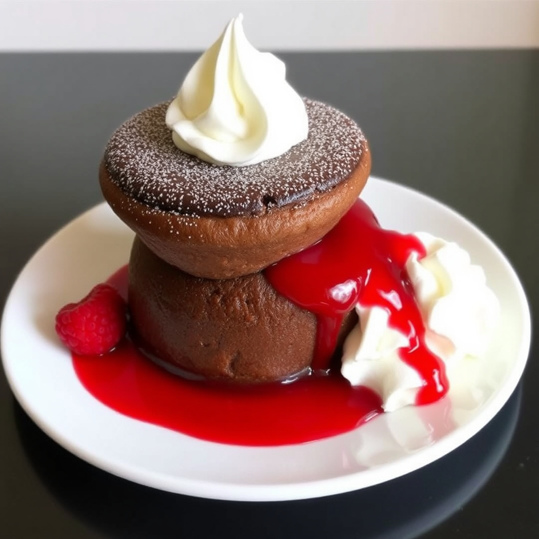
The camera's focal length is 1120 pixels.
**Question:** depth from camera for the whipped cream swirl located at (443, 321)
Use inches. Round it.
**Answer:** Roughly 12 in from the viewpoint.

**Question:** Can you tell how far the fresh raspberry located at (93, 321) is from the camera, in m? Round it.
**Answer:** Close to 0.33 m.

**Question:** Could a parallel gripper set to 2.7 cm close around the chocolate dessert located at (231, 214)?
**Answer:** no

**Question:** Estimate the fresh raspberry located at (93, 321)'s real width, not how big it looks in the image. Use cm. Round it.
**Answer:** 2 cm, roughly.

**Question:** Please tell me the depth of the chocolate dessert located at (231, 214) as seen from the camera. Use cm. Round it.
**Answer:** Somewhere near 29 cm.

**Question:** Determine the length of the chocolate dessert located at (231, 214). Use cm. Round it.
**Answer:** Somewhere around 10 cm.

